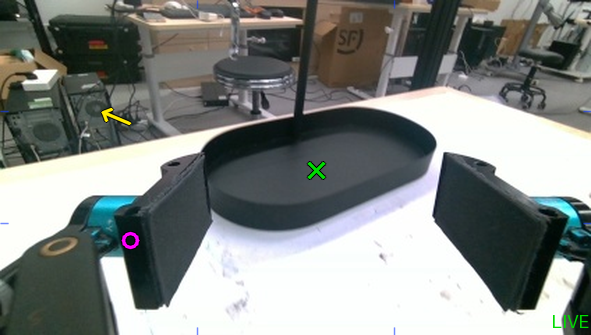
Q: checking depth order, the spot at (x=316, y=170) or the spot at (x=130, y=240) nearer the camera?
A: The spot at (x=130, y=240).
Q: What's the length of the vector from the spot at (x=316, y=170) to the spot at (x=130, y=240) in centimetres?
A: 29.0 cm.
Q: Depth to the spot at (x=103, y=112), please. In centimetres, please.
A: 139.1 cm.
